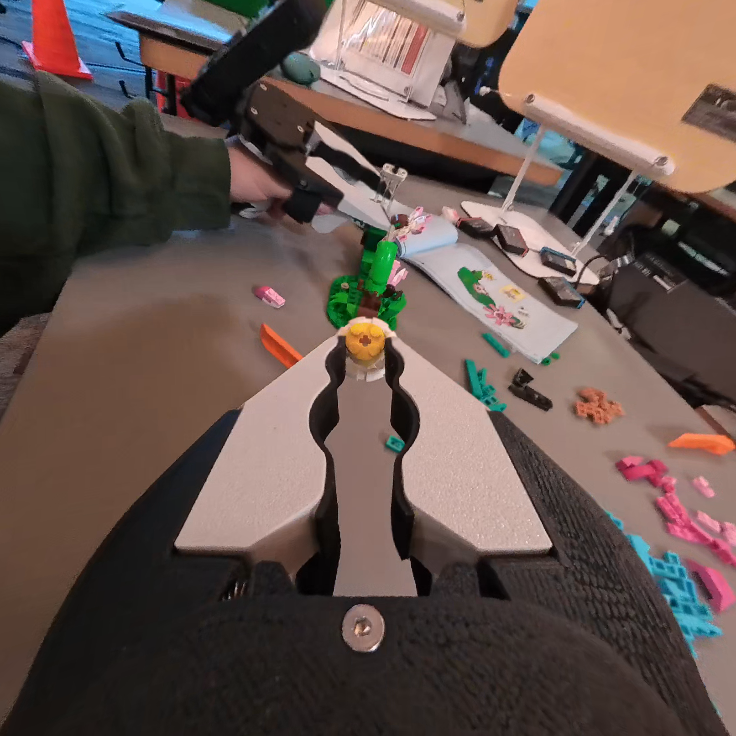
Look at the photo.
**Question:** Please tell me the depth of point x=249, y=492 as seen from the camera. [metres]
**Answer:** 0.074 m

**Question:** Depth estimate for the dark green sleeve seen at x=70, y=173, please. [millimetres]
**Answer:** 243 mm

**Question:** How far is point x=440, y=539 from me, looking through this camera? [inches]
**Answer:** 2.6 in

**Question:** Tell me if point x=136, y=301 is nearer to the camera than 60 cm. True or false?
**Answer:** true

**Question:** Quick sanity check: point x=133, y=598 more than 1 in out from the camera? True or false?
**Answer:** true

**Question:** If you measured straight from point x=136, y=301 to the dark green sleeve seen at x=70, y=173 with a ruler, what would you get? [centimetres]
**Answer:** 8.8 cm

